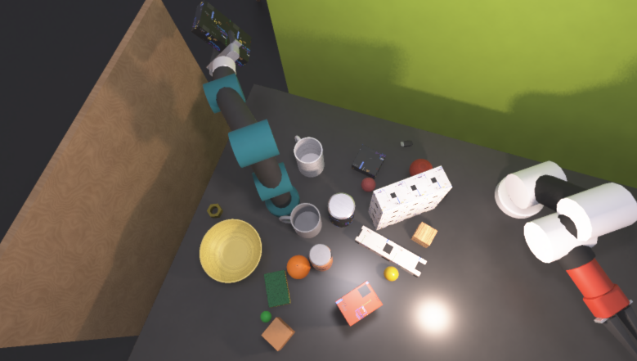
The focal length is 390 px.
Say the depth of the block at (423, 235).
A) 27.4 inches
B) 42.3 inches
B
How far into the scene is the jar at (320, 257), counting from the camera?
A) 172.9 inches
B) 39.4 inches
C) 82.6 inches
B
Estimate how far from the lens the bowl at (231, 250) is.
A) 44.7 inches
B) 20.3 inches
C) 4.2 inches
D) 9.2 inches
A
Please report the distance between the lens and the spot at (398, 118).
A) 158.3 inches
B) 65.1 inches
C) 41.8 inches
D) 101.5 inches
B
